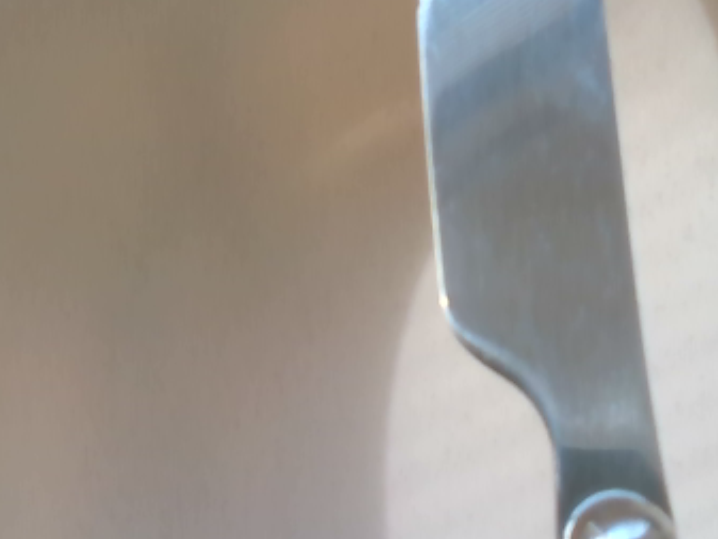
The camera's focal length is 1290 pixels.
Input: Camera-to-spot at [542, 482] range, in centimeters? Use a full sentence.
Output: The z-distance from the camera to the spot at [542, 482] is 19.5 cm.
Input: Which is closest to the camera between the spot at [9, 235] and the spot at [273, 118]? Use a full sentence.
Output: Looking at the spot at [9, 235] and the spot at [273, 118], the camera sits closer to the spot at [9, 235].
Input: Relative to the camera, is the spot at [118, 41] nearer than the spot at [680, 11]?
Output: yes
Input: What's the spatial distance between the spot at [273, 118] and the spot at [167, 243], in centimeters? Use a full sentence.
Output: Measured point to point, the spot at [273, 118] and the spot at [167, 243] are 2.3 cm apart.
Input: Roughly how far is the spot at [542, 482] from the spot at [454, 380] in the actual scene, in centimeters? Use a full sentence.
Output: The actual distance between the spot at [542, 482] and the spot at [454, 380] is close to 2.0 cm.
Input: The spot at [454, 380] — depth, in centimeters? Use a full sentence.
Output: The picture puts the spot at [454, 380] at a depth of 19.5 cm.
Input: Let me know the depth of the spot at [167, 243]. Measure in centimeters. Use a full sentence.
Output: The distance between the lens and the spot at [167, 243] is 16.9 cm.
